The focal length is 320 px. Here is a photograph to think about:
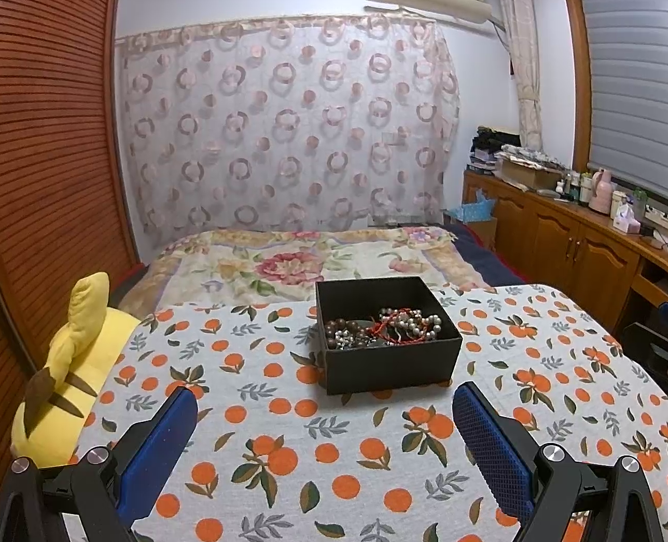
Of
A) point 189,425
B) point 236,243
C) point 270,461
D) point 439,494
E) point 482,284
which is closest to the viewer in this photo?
point 189,425

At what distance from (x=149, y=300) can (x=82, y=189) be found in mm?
449

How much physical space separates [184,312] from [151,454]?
383 millimetres

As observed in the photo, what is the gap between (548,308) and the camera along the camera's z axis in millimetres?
423

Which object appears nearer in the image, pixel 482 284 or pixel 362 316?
pixel 362 316

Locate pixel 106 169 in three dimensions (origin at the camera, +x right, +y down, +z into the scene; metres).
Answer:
(-0.842, -0.402, 0.931)

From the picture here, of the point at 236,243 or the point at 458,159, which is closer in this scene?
the point at 236,243

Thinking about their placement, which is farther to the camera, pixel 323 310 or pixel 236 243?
pixel 236 243

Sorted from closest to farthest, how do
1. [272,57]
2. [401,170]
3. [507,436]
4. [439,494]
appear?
[507,436]
[439,494]
[272,57]
[401,170]

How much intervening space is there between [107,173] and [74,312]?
0.807 meters

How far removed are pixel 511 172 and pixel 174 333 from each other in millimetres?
2015

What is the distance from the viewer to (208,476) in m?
0.199

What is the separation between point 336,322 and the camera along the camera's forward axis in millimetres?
363

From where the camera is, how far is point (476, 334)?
1.210 ft

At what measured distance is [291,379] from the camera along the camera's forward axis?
30.6 centimetres

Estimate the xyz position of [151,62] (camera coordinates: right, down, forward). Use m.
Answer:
(-1.190, -1.434, 1.538)

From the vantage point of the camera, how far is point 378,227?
231.0 centimetres

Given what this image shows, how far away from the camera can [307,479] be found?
0.672 feet

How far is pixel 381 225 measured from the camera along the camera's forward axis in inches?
90.88

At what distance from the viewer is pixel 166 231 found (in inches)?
80.88

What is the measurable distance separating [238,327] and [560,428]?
0.387 meters

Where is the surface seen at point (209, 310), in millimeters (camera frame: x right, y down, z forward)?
(-173, 53, 420)

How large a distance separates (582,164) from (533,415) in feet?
6.728
